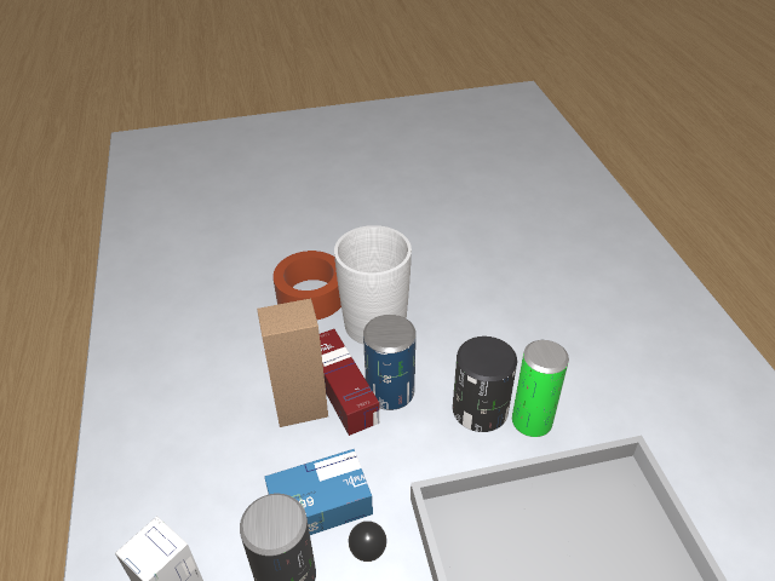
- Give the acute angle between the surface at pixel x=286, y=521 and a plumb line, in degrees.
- 90 deg
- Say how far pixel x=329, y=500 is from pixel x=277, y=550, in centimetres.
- 13.0 cm
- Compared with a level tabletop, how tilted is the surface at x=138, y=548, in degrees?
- 0 deg
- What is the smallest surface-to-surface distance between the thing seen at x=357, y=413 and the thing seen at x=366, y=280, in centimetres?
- 2.8 cm
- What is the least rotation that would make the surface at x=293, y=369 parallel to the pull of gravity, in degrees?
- 0 deg
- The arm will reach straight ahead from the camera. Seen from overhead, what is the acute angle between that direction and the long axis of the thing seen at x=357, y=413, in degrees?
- 26 deg
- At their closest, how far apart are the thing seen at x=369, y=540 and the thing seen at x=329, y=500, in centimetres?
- 1.8 cm
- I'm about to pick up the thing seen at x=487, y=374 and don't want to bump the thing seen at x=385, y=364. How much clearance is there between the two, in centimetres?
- 5.3 cm
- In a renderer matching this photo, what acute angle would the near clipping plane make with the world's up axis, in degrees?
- 43 deg
